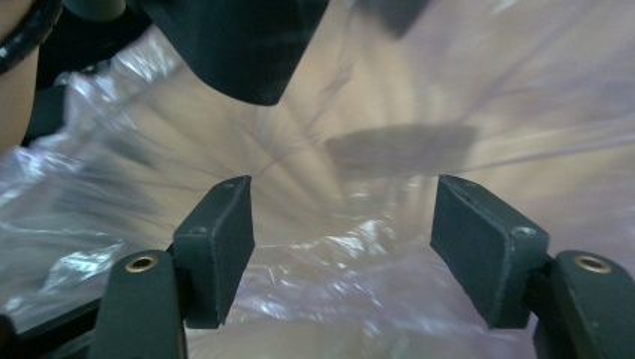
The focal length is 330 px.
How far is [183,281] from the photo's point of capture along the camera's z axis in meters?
0.07

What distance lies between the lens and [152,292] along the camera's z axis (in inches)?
2.48

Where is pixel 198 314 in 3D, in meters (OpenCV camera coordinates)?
(-0.028, 0.032, 0.077)

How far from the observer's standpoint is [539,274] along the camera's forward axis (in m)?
0.07

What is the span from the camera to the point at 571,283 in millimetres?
62

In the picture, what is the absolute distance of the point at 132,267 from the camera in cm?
7.2

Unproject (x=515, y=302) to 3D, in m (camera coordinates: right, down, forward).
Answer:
(0.047, 0.029, 0.076)

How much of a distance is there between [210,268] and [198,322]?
1.4 cm

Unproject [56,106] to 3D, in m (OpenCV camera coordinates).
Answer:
(-0.261, -0.072, 0.323)

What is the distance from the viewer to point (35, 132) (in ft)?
1.01

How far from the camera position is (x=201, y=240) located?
7.4cm

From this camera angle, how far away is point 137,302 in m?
0.06

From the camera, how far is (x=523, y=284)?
0.07 meters

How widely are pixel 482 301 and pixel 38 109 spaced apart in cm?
41.2

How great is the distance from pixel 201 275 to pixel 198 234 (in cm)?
1.0
